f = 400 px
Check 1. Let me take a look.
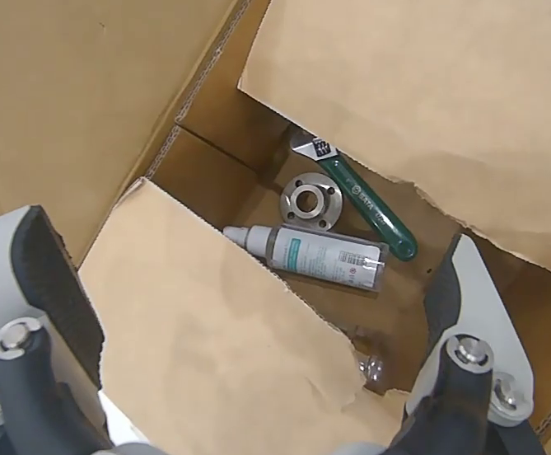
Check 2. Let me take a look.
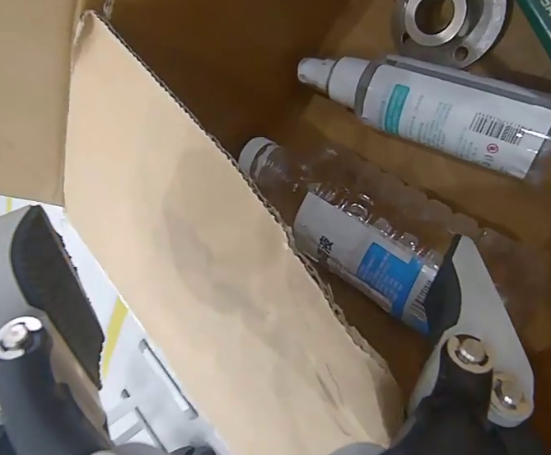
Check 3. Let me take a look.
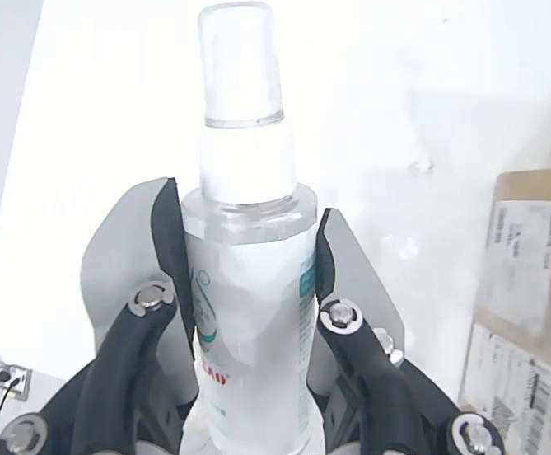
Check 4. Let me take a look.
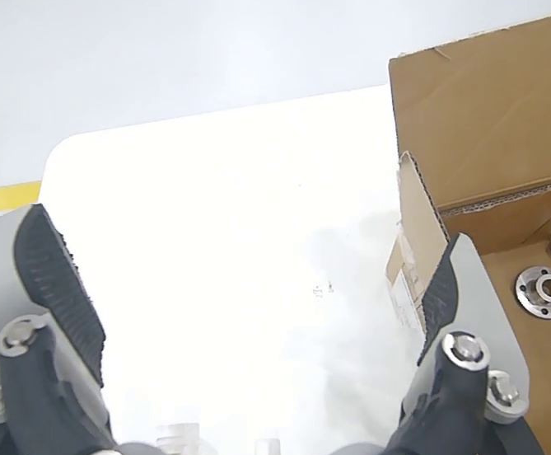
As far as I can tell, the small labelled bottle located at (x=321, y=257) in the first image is 12.2 inches from the camera.
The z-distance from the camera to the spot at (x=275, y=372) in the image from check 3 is 4.9 inches.
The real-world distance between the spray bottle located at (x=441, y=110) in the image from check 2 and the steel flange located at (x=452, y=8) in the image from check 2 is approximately 2.3 inches.
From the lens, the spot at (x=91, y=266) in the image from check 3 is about 4.0 inches away.
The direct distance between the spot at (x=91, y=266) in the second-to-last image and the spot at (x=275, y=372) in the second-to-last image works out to 2.6 inches.
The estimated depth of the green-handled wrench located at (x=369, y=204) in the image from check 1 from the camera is 13.1 inches.
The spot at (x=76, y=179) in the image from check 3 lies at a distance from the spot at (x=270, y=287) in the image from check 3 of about 13.9 inches.
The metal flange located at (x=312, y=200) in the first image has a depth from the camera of 13.9 inches.
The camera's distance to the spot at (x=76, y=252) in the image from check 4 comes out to 20.6 inches.
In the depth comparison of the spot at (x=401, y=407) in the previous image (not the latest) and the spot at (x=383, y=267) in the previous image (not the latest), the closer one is the spot at (x=401, y=407) in the previous image (not the latest).
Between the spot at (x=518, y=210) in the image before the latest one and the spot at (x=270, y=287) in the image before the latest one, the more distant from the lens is the spot at (x=518, y=210) in the image before the latest one.
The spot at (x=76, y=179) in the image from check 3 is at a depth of 15.5 inches.
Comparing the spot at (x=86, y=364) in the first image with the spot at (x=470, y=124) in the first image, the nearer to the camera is the spot at (x=86, y=364) in the first image.
